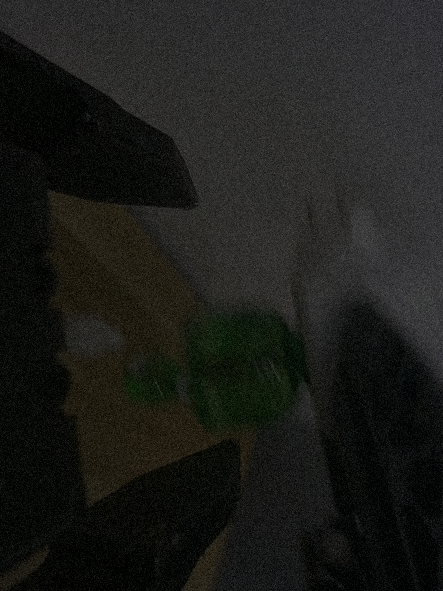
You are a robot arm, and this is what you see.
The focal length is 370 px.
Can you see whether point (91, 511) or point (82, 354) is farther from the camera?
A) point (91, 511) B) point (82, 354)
B) point (82, 354)
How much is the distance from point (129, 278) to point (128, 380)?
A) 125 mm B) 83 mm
B) 83 mm
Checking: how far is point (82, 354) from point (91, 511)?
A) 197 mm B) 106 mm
A) 197 mm
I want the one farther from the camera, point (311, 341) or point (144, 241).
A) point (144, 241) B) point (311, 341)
A) point (144, 241)
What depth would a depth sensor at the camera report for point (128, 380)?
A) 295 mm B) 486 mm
A) 295 mm
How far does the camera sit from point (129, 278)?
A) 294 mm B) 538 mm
A) 294 mm
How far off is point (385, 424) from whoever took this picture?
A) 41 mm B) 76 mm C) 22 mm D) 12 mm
B) 76 mm
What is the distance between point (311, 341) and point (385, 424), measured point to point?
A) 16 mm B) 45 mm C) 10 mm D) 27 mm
D) 27 mm
